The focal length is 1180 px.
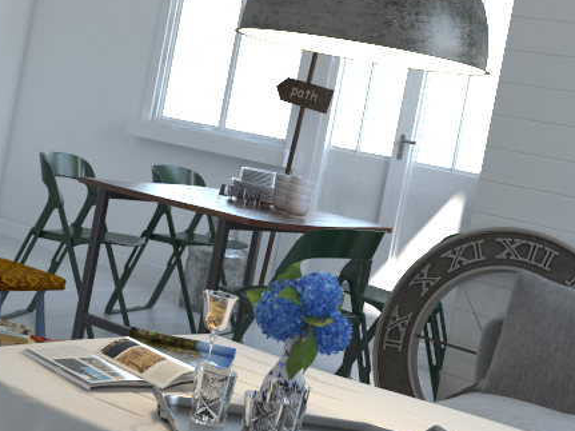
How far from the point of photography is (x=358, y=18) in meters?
2.54

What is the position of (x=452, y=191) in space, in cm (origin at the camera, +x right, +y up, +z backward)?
(109, 17, -811)

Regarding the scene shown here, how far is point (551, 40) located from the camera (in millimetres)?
5317

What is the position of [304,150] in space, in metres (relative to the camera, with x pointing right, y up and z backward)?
(0.12, 0.47, -8.63)

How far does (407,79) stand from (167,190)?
242cm

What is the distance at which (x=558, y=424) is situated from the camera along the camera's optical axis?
4.26m

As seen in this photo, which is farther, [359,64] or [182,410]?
[359,64]

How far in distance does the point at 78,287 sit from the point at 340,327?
382cm

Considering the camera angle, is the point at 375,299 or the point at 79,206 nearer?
the point at 375,299

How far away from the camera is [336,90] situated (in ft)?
28.1

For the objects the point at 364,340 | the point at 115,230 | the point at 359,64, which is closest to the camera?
the point at 364,340

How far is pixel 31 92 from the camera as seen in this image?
33.0 feet

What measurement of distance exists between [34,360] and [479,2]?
4.40ft

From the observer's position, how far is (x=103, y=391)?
2.72m

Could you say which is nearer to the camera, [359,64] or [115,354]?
[115,354]

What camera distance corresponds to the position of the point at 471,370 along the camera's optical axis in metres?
5.46

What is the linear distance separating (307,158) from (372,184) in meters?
0.53

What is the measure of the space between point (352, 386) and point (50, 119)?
7.04 metres

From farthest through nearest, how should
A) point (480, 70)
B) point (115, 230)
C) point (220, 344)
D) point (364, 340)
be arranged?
1. point (115, 230)
2. point (364, 340)
3. point (220, 344)
4. point (480, 70)

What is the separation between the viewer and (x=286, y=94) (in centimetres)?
848

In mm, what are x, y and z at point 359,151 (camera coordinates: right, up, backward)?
(502, 456, -8489)

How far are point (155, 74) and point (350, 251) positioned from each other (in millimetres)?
4363

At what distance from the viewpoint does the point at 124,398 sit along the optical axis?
270 cm
